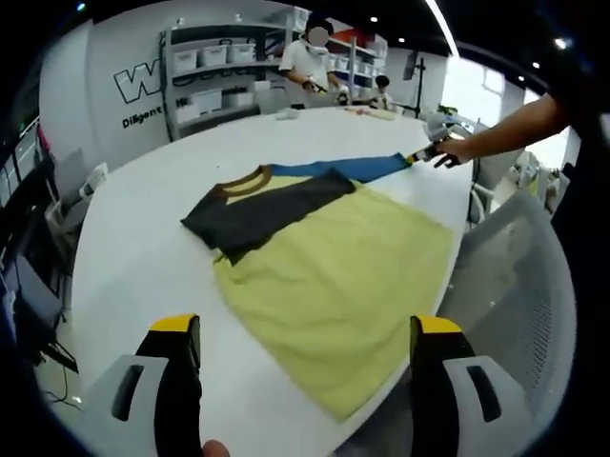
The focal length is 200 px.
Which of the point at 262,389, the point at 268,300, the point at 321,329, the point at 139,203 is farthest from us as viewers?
the point at 139,203

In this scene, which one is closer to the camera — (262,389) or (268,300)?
(262,389)

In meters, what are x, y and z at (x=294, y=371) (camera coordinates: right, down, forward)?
(-0.014, 0.141, 0.162)

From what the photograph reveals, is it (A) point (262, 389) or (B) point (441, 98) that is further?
(B) point (441, 98)

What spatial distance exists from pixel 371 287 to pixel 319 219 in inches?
5.73

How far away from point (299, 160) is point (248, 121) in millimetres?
712

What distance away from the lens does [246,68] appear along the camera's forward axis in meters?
2.014

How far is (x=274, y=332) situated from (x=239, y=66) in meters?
2.456

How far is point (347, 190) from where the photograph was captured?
40.6cm

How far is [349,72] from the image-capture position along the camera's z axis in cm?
279.6

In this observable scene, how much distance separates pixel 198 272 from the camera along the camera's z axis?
0.247 meters

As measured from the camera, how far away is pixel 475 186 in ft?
2.322

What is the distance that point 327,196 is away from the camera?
0.387m

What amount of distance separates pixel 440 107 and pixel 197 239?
4.355 m

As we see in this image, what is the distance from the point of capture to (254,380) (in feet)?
0.499

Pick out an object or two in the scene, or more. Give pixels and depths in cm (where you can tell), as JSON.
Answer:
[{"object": "grey mesh chair", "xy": [519, 286]}, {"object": "garment", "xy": [334, 267], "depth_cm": 26.4}, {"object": "white table", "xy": [133, 257]}]

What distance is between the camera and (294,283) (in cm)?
24.4

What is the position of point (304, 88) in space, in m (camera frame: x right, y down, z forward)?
(-0.034, -1.096, 1.313)
